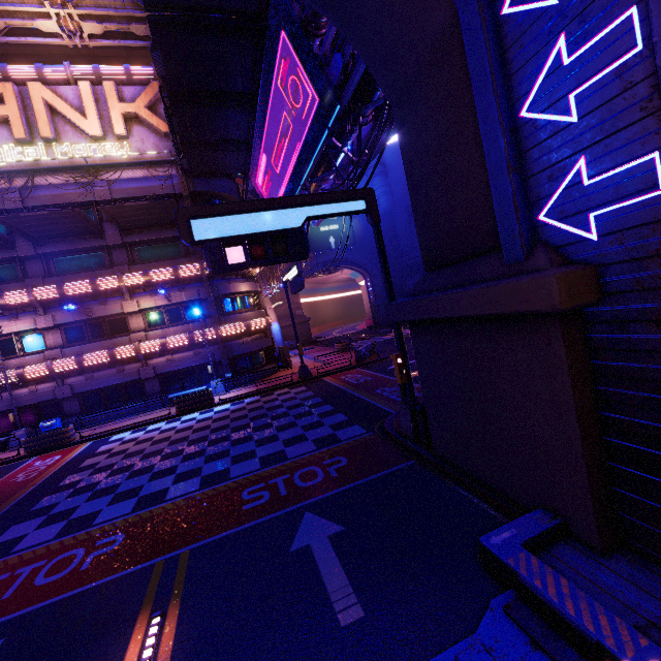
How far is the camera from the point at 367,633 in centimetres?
437

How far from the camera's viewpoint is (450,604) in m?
4.52

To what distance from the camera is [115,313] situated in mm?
22594

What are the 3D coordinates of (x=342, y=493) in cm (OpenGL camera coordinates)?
(28, -385, -783)

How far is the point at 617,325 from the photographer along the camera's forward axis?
408cm

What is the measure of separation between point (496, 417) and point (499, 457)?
2.57 feet

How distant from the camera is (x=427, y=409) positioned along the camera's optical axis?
8094mm

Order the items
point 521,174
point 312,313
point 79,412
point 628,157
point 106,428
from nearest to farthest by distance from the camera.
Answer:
1. point 628,157
2. point 521,174
3. point 106,428
4. point 79,412
5. point 312,313

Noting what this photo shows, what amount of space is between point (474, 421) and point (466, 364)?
118 centimetres

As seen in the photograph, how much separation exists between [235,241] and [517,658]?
851 cm

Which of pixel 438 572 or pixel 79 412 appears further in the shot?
pixel 79 412

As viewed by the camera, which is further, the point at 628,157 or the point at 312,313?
the point at 312,313

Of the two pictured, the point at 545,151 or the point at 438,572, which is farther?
the point at 438,572

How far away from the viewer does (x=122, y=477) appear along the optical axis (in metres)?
11.9

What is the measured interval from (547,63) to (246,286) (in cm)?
2374

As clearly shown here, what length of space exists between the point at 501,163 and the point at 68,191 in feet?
88.5

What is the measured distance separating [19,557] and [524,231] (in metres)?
13.0

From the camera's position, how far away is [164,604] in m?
5.60

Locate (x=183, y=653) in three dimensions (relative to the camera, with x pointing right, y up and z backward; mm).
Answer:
(-2070, -4539, -4648)

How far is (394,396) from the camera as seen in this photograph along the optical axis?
1468 cm

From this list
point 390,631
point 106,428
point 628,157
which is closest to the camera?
point 628,157

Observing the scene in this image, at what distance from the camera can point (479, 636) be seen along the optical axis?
3.96 meters

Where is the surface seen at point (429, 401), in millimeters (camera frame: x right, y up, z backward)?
(2364, -1696, -7922)
